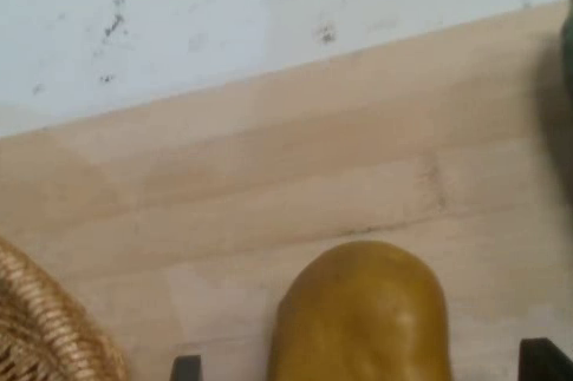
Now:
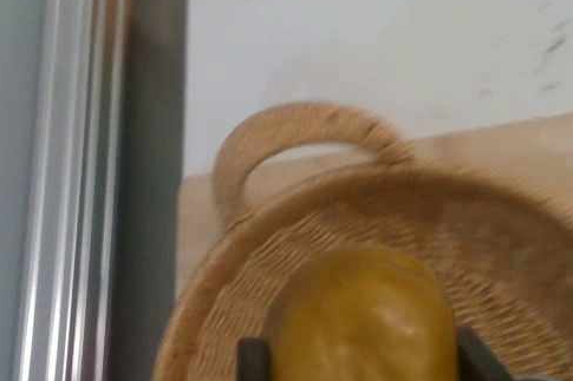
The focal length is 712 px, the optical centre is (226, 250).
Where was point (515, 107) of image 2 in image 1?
[68, 106]
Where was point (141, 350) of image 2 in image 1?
out of view
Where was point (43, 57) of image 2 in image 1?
out of view
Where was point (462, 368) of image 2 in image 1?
moved
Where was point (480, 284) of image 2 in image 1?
[1, 345]
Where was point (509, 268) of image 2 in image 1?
[26, 322]
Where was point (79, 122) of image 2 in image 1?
out of view
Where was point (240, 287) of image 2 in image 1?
out of view
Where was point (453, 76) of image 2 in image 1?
[4, 65]
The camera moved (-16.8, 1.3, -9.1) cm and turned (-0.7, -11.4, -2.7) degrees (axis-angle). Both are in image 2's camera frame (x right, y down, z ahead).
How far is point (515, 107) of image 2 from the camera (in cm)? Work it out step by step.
Same point in image 1: (68, 106)
Lens distortion: small
With the camera's turn undone = (68, 106) rotated by (0.7, 11.4, 2.7) degrees = (219, 96)
Shift in x = 219 - 515 = -296 px
Pixels from centre = 219 - 226 = -7 px
Depth = (focal length * move right - pixels from centre * move ahead) / shift = (712 * (-16.8) - (-7) * (-9.1)) / (-296) = (-11961.6 - 63.7) / (-296) = -12025.3 / (-296) = 40.6 cm
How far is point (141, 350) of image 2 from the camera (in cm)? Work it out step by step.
Same point in image 1: out of view, so can't triangulate
Estimated depth ~ 51.0 cm
